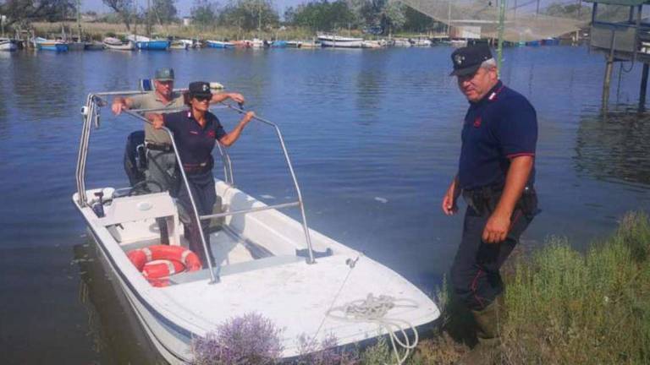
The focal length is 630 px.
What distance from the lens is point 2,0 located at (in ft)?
237

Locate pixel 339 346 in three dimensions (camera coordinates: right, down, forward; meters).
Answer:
(0.09, 1.04, 4.00)

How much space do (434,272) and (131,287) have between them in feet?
11.4

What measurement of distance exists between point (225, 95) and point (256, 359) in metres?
3.63

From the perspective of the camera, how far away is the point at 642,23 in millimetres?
21250

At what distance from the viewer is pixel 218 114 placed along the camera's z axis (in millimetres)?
18562

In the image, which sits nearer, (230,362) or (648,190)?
(230,362)

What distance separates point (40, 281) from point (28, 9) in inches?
3055

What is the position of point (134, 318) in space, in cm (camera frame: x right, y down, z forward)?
(-182, 129, 603)

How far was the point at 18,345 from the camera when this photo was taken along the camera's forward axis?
18.5 feet

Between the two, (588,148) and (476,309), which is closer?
(476,309)

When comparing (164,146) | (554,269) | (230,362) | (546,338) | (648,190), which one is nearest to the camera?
(230,362)

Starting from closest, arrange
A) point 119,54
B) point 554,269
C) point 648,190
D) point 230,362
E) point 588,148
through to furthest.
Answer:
1. point 230,362
2. point 554,269
3. point 648,190
4. point 588,148
5. point 119,54

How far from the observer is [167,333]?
455 centimetres

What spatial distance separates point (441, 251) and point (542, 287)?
105 inches

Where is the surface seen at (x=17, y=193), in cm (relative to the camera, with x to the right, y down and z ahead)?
(-507, 19, 1043)

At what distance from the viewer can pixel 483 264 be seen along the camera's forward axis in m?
4.03

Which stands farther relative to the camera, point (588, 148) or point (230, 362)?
point (588, 148)

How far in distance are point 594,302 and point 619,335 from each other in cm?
63

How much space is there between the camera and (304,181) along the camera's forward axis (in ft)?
37.0

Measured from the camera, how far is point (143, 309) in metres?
4.93

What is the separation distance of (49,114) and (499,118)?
59.4 ft

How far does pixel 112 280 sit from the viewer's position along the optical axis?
22.9ft
